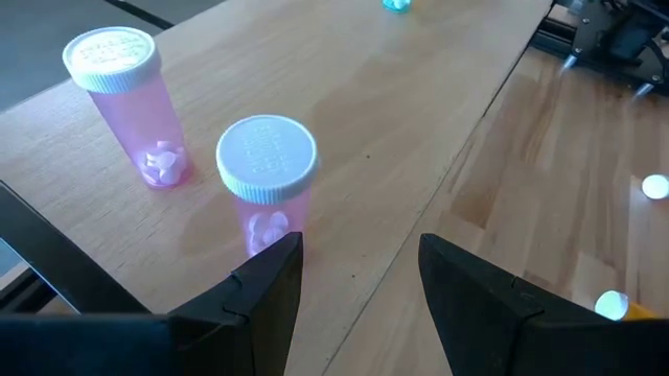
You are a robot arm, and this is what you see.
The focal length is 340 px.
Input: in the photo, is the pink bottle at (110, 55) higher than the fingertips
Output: Yes.
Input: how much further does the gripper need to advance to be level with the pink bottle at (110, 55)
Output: Approx. 0.015 m.
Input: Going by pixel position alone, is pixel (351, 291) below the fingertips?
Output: Yes.
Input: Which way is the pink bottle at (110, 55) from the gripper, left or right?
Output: Left, I think.
